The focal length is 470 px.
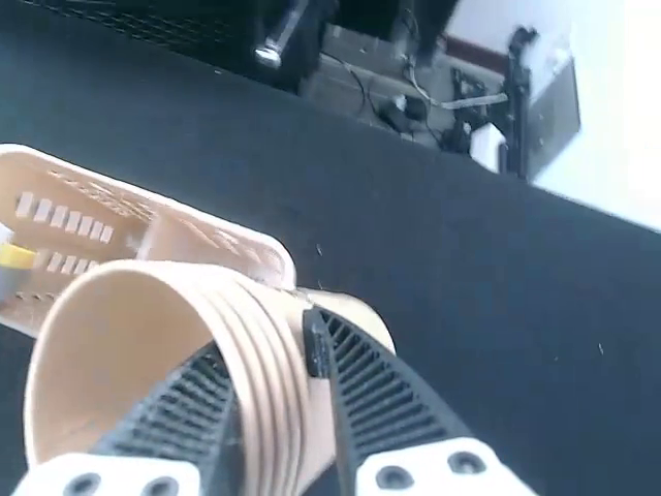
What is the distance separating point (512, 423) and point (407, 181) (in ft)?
0.733

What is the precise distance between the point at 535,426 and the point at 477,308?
9.8 centimetres

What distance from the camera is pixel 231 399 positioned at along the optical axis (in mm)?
95

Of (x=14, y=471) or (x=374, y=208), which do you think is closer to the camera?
(x=14, y=471)

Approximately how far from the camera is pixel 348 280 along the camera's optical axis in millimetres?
387

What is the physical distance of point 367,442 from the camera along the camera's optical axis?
0.084m

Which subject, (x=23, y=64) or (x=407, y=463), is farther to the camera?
(x=23, y=64)

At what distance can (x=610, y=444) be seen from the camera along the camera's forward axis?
0.366 m

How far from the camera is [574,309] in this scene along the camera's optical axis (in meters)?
0.415

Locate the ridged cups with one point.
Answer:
[155, 341]

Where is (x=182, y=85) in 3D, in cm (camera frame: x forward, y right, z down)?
(44.8, -13.6, -14.9)

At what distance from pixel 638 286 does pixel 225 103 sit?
425mm

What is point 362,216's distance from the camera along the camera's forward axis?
418 millimetres

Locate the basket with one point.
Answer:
(125, 223)

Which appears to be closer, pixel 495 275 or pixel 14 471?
pixel 14 471

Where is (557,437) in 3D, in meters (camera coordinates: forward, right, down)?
(0.361, 0.178, 0.150)

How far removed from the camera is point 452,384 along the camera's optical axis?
0.363 metres

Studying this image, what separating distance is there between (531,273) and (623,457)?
158mm

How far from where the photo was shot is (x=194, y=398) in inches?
3.66
